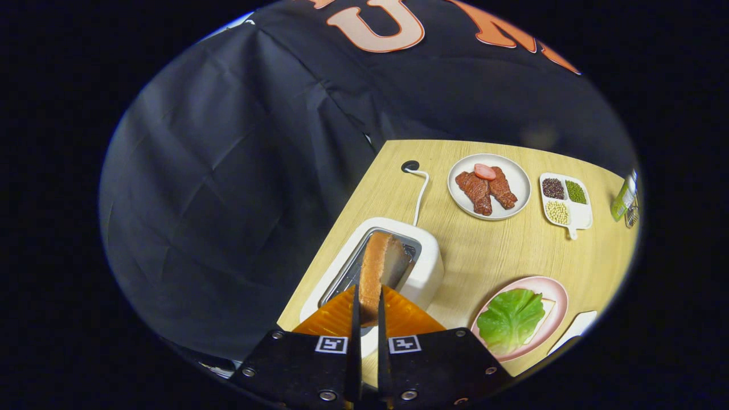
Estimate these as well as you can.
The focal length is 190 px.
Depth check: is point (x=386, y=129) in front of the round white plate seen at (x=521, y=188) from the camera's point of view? No.
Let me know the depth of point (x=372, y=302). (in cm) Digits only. 11.8
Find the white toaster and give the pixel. (x=424, y=268)
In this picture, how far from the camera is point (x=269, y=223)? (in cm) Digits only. 77.5
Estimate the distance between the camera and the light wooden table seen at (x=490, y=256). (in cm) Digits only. 30.8
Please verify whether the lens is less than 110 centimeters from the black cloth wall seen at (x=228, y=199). Yes.
